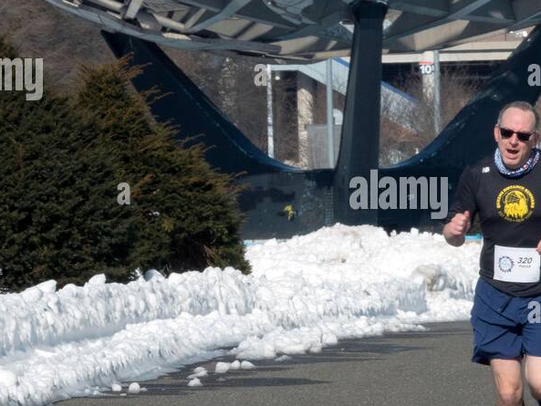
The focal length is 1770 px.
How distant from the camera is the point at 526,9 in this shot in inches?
1620

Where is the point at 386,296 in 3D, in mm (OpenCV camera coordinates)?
(1498, 1205, 22917)

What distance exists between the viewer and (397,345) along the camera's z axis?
18739 millimetres

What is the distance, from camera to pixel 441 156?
41878 millimetres

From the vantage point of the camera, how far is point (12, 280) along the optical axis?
19300mm

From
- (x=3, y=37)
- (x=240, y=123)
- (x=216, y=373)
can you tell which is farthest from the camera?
(x=240, y=123)

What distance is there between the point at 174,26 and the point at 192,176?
1732cm

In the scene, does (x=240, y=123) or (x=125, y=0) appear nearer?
(x=125, y=0)

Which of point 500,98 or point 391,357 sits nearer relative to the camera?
point 391,357

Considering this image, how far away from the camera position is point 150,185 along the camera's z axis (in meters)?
23.8

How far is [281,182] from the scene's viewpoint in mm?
41607

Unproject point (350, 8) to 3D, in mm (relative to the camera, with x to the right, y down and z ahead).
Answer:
(1734, -4198, 38375)

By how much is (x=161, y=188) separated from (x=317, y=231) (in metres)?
13.9

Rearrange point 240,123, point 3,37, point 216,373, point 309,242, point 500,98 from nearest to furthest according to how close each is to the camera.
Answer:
point 216,373
point 3,37
point 309,242
point 500,98
point 240,123

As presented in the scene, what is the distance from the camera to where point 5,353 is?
50.6ft

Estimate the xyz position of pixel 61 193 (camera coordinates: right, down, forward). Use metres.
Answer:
(-2.29, -0.10, 19.75)

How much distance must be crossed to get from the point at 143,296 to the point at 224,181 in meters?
6.31

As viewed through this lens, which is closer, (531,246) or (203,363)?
(531,246)

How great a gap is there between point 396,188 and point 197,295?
22388mm

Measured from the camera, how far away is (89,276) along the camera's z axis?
788 inches

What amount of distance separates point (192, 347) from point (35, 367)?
3.14 m

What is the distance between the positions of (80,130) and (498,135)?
1273 centimetres

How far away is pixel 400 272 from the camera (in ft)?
88.8
